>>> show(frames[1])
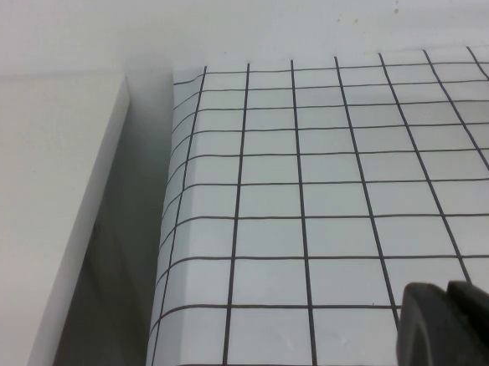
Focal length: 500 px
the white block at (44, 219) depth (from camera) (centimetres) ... 37.2
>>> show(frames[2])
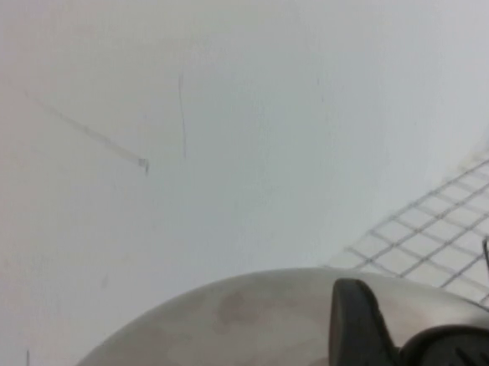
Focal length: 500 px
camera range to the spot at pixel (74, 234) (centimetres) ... 35.7
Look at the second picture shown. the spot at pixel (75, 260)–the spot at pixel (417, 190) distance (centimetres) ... 50.3
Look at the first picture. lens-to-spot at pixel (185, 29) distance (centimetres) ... 54.4
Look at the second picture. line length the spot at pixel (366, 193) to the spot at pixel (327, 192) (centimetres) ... 8.3
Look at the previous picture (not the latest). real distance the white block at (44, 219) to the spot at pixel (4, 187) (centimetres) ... 6.0
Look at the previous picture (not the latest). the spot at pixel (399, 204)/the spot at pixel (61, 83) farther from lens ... spot at pixel (61, 83)
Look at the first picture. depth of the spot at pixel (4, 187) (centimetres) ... 40.5
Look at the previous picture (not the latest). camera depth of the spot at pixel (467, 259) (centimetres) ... 32.4
